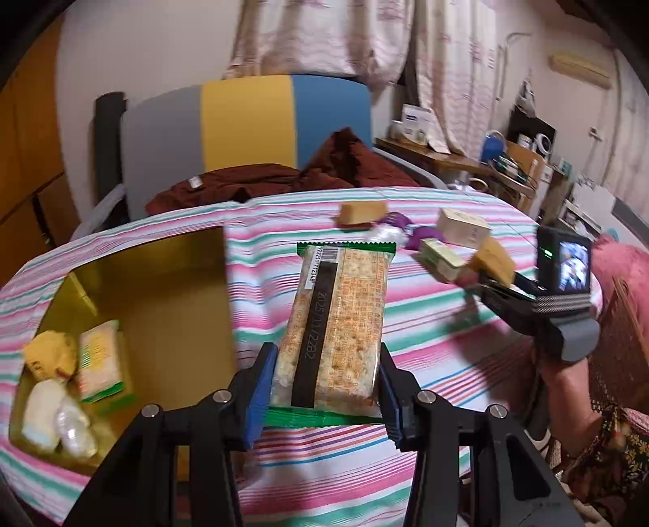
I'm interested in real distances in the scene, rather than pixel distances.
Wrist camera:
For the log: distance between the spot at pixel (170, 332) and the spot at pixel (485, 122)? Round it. Looks like 2.13 meters.
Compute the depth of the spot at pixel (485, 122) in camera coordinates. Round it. 1.26 meters from the camera.
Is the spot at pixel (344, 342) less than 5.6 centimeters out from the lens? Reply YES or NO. NO
